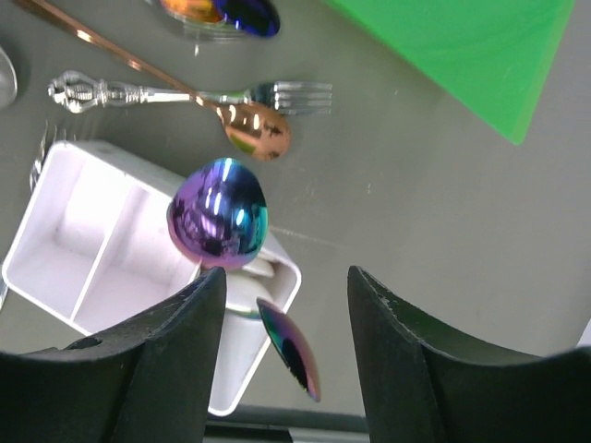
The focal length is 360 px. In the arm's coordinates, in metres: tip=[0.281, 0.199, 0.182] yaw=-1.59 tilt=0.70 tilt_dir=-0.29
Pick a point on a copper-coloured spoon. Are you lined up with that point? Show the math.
Copper-coloured spoon: pixel (255, 128)
Spot straight below the gripper: (268, 246)
Offset right in the image ~ 0.005 m (measured in the arm's xy plane; from this camera angle, the point appears left of the landing spot)
Offset up in the image ~ 0.065 m
Image right, in the arm's axes = (cos(yaw), sin(yaw)) = (cos(-1.59), sin(-1.59)) = (-0.019, -1.000)
Image up, in the arm's axes = (-sin(yaw), cos(yaw)) = (1.000, -0.019)
Move = offset right * image right + offset up * image up = 0.005 * (-0.019, -1.000) + 0.065 * (1.000, -0.019) = (0.065, -0.006) m
New position = tip + move = (0.281, 0.199) + (0.065, -0.006) = (0.346, 0.193) m
Distance to move = sqrt(0.065**2 + (-0.006)**2) = 0.065 m
Lined up (within 0.02 m)? 0.065 >= 0.02, so no
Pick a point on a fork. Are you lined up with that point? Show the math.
Fork: pixel (75, 91)
Spot straight below the gripper: (268, 246)
Offset right in the image ~ -0.122 m
Offset up in the image ~ 0.090 m
Image right, in the arm's axes = (cos(yaw), sin(yaw)) = (cos(-1.59), sin(-1.59)) = (-0.019, -1.000)
Image up, in the arm's axes = (-sin(yaw), cos(yaw)) = (1.000, -0.019)
Move = offset right * image right + offset up * image up = -0.122 * (-0.019, -1.000) + 0.090 * (1.000, -0.019) = (0.092, 0.120) m
New position = tip + move = (0.281, 0.199) + (0.092, 0.120) = (0.373, 0.319) m
Distance to move = sqrt(0.092**2 + 0.120**2) = 0.151 m
Lined up (within 0.02 m)? 0.151 >= 0.02, so no
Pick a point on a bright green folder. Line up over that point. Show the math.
Bright green folder: pixel (487, 50)
Spot straight below the gripper: (268, 246)
Offset right in the image ~ 0.149 m
Offset up in the image ~ 0.116 m
Image right, in the arm's axes = (cos(yaw), sin(yaw)) = (cos(-1.59), sin(-1.59)) = (-0.019, -1.000)
Image up, in the arm's axes = (-sin(yaw), cos(yaw)) = (1.000, -0.019)
Move = offset right * image right + offset up * image up = 0.149 * (-0.019, -1.000) + 0.116 * (1.000, -0.019) = (0.113, -0.151) m
New position = tip + move = (0.281, 0.199) + (0.113, -0.151) = (0.394, 0.048) m
Distance to move = sqrt(0.113**2 + (-0.151)**2) = 0.189 m
Already lined up (within 0.02 m)? 0.189 >= 0.02, so no
